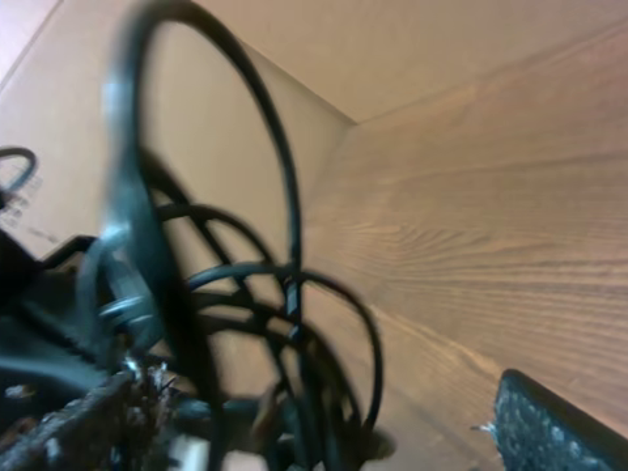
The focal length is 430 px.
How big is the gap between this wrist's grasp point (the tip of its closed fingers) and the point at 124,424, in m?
0.042

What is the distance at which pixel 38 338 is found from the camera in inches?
6.82

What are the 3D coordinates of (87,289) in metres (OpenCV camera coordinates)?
(-0.099, 0.024, 0.190)

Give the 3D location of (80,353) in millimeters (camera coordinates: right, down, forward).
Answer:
(-92, 46, 170)

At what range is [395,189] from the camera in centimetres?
69.5

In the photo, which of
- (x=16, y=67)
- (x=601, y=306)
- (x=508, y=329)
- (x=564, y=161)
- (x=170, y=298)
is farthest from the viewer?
(x=16, y=67)

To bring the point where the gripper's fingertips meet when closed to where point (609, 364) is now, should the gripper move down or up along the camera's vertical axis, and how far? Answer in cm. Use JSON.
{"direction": "down", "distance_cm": 5.6}

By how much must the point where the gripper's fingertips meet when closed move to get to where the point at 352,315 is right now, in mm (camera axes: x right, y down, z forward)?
(53, 84, 530)

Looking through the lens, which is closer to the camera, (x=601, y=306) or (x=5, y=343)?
(x=5, y=343)

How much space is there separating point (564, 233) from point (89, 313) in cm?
37.1

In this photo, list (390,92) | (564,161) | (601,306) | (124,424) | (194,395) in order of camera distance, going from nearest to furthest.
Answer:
(124,424), (194,395), (601,306), (564,161), (390,92)

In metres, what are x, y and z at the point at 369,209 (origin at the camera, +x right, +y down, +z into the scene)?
(0.099, -0.045, 0.746)

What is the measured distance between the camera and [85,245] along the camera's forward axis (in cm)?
22.2

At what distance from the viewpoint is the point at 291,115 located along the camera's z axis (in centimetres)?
104.8

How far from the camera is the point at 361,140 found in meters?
0.949

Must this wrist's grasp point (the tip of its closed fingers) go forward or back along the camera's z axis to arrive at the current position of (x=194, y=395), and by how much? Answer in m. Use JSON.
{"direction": "forward", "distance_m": 0.059}

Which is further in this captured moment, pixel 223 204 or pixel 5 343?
pixel 223 204

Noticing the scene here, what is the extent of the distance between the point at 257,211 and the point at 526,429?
0.979m

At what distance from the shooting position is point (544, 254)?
37.7 centimetres

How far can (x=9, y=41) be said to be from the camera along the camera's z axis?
874mm

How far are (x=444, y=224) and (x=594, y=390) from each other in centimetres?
27.6

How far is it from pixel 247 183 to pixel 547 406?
98.6 cm

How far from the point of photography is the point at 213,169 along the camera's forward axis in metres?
1.000

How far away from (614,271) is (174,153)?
0.880 metres

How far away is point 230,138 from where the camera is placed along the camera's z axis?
1008 millimetres

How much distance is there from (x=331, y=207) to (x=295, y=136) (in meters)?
0.247
